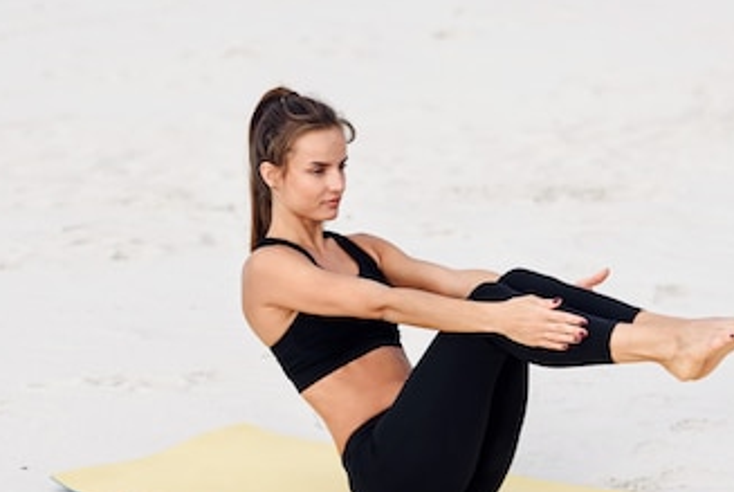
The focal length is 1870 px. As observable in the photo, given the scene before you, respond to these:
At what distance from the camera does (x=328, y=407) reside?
4.61m

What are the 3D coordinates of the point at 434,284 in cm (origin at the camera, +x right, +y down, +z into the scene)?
(17, 10, 479)

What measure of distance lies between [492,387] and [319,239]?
0.65 metres

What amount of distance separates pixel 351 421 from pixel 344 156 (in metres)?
0.67

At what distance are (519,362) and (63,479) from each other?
142 cm

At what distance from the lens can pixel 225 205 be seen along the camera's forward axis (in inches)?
349

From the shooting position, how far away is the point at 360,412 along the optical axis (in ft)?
15.1

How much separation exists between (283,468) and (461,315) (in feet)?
3.81

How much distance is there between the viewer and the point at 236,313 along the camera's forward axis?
23.4 feet

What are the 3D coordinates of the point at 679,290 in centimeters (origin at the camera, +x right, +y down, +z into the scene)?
(121, 17, 719)

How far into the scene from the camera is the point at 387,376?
15.3 ft

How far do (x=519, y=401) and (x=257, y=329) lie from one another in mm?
684

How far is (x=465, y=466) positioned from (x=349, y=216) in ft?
14.2

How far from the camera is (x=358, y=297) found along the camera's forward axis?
14.5ft

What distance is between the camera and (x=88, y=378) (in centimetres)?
623

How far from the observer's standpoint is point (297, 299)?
177 inches

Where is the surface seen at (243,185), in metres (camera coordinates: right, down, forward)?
(-0.60, -0.30, 9.18)

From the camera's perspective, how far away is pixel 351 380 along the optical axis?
461 centimetres
